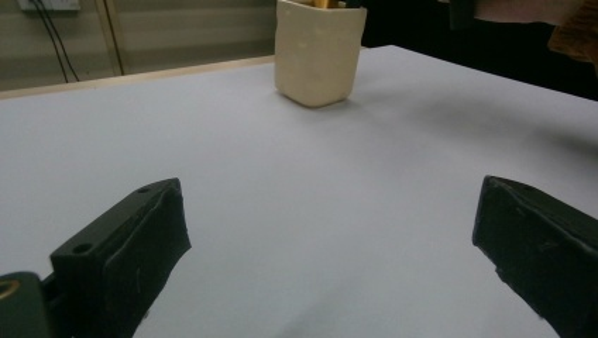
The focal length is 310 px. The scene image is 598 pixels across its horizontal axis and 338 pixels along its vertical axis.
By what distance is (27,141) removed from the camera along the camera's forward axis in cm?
26.1

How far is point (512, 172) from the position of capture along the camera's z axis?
0.289 meters

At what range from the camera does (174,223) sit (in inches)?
3.30

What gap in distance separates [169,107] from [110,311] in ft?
1.029

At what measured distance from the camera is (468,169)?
0.937 ft

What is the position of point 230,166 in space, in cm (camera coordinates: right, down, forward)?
(-5.8, -0.2, 25.7)

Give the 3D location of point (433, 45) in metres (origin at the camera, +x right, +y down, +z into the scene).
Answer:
(0.445, -0.411, 1.010)

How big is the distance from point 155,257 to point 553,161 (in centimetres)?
38.2

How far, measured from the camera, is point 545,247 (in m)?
0.067

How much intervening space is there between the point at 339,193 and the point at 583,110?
0.450 meters

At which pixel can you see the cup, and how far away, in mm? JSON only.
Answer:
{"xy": [319, 52], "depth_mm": 323}

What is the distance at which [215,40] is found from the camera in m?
1.566

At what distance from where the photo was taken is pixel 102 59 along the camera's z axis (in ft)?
4.132

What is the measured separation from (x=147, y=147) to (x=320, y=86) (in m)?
0.191

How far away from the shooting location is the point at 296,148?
11.44 inches

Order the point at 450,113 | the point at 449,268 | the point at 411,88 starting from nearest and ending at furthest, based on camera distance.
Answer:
the point at 449,268
the point at 450,113
the point at 411,88

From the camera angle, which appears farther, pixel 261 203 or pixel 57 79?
pixel 57 79

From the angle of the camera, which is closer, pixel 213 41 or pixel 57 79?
pixel 57 79
